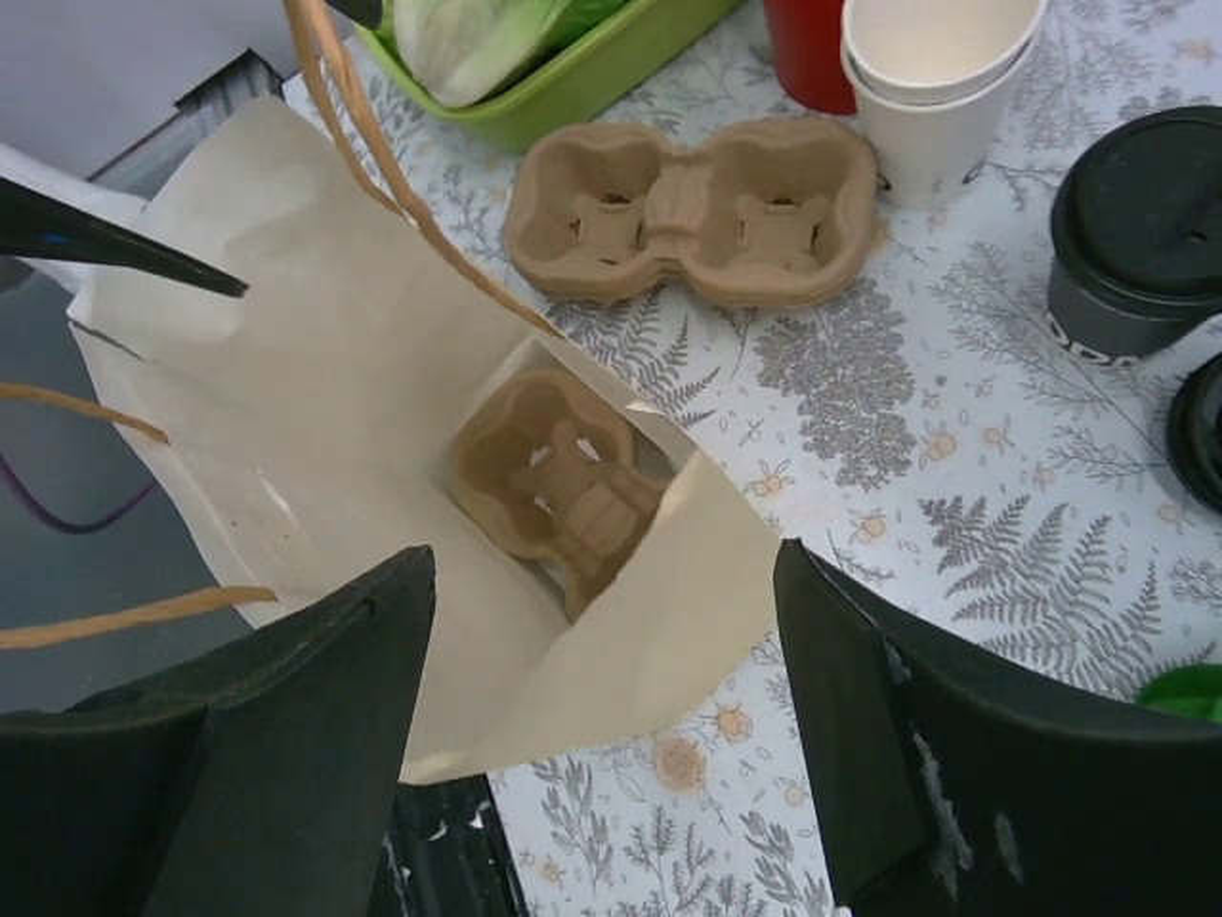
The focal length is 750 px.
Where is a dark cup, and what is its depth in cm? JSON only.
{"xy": [1135, 281], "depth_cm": 29.7}
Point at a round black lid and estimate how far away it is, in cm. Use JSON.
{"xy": [1142, 201], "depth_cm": 29.9}
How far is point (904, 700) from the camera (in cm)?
8.5
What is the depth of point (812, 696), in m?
0.12
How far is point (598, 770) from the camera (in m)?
0.43
